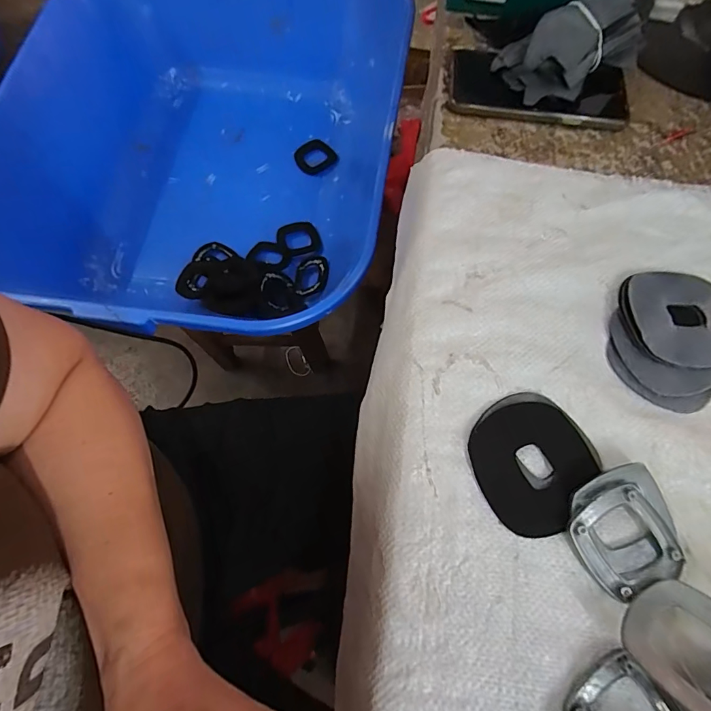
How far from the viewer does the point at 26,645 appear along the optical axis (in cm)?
17.2

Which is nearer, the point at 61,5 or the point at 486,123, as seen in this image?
the point at 486,123

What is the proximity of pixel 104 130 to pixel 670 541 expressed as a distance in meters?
0.870

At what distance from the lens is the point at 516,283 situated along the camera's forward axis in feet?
1.076

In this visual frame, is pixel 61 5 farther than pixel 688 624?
Yes

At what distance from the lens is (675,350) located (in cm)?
30.5

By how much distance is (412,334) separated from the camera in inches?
12.48

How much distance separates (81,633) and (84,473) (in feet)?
0.264

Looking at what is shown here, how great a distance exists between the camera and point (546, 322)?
319 millimetres

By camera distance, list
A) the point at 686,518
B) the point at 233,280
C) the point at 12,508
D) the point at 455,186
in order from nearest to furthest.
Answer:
the point at 12,508 → the point at 686,518 → the point at 455,186 → the point at 233,280

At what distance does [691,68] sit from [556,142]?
0.173 metres

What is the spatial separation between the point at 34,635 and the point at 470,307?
306mm

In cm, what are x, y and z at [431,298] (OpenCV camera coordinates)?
(5.9, -4.5, 32.4)

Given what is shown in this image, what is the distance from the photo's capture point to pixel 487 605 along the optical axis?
0.256m

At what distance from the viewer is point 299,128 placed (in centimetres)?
72.3

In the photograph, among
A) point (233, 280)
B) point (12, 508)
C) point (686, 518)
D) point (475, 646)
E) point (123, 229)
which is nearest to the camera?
point (12, 508)

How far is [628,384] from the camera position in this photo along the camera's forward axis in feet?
0.996

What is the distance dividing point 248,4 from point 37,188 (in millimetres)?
441

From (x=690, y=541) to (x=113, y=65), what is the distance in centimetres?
94.2

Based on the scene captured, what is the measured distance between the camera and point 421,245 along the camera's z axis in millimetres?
341

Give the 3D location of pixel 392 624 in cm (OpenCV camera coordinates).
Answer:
(2.2, 15.9, 25.2)

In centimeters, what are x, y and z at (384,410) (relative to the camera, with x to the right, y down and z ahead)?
(2.1, 4.1, 31.8)

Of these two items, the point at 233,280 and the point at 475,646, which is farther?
the point at 233,280
